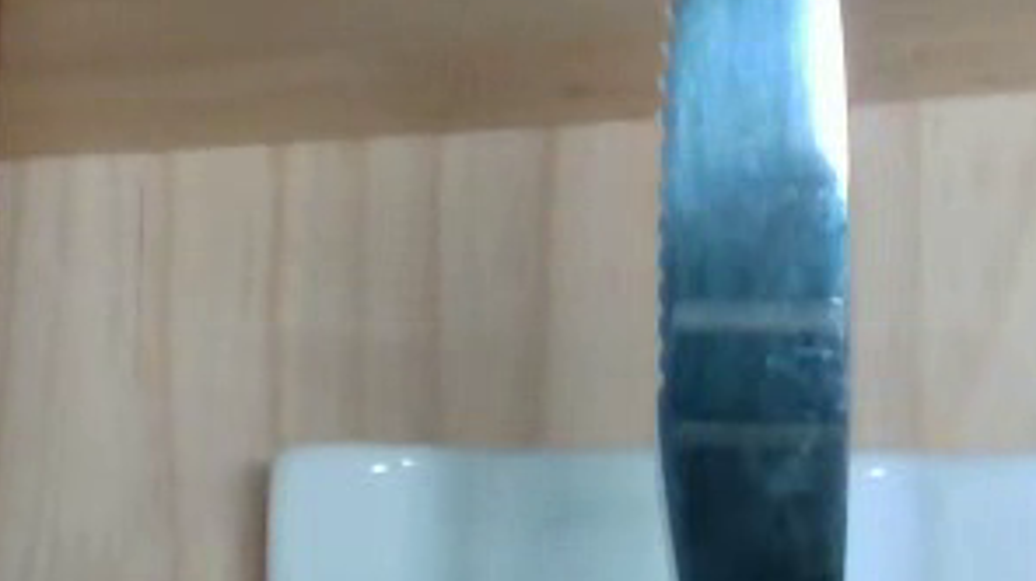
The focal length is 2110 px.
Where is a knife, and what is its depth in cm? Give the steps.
Position in the image: (757, 285)
Edge pixels: (659, 309), (845, 309)
Apparent span = 845 - 659 = 186 px
Actual span ≈ 1.5 cm
Depth = focal length × actual span / apparent span = 2110 × 1.5 / 186 = 17.0 cm
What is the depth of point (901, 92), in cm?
28.4
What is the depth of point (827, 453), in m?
0.173
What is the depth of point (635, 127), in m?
0.294
